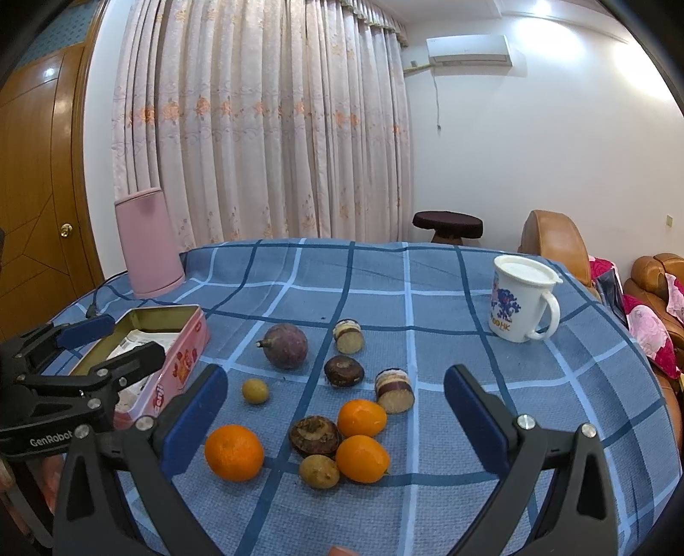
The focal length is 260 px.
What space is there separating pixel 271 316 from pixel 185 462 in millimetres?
320

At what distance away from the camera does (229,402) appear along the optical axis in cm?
23.3

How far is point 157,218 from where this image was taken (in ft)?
1.440

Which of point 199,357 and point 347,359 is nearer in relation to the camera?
point 347,359

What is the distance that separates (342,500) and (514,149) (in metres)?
2.611

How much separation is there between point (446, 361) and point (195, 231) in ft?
3.981

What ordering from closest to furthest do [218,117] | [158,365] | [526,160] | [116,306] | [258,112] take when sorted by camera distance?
[158,365]
[116,306]
[218,117]
[258,112]
[526,160]

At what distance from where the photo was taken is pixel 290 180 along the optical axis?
144.5cm

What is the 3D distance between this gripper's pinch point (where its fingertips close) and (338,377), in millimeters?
119

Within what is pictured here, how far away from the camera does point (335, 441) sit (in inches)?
7.13

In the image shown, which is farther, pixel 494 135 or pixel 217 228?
pixel 494 135

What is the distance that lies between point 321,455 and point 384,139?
2.335 meters

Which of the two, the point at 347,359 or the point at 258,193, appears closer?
the point at 347,359

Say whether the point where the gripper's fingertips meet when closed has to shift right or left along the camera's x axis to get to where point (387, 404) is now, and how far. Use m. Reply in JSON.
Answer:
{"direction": "right", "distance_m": 0.045}

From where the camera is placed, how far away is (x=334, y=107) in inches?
57.73

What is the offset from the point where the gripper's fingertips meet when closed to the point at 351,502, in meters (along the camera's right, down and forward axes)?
(0.011, 0.113, 0.014)

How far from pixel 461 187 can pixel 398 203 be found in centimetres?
66.1

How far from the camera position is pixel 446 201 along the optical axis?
7.582ft

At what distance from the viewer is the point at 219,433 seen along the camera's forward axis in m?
0.162

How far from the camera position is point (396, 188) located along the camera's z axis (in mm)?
2222

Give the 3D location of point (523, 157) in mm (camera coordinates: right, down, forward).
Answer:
(1673, -1198, 1619)

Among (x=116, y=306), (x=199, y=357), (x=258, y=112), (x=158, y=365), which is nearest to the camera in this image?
(x=158, y=365)

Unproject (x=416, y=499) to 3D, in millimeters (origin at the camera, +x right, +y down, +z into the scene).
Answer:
(58, 146, 136)

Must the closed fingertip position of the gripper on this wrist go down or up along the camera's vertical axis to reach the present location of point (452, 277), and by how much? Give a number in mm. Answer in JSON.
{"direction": "up", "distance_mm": 63}

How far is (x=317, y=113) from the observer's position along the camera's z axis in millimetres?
1358

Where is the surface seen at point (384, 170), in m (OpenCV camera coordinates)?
(0.439, -1.060, 2.061)

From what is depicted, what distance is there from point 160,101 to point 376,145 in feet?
5.568
